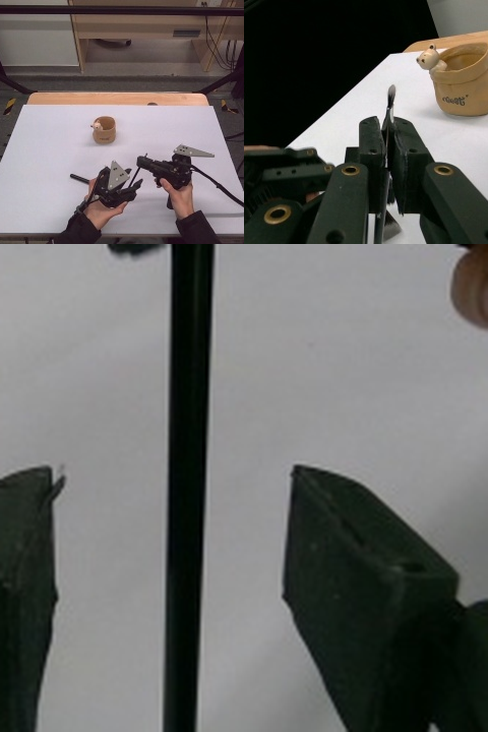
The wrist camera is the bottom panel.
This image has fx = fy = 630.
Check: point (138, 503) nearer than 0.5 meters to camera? yes
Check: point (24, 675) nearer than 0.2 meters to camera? yes
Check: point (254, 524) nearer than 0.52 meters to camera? yes
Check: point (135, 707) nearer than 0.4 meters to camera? yes
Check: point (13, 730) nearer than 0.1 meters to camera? yes
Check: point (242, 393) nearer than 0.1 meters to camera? no
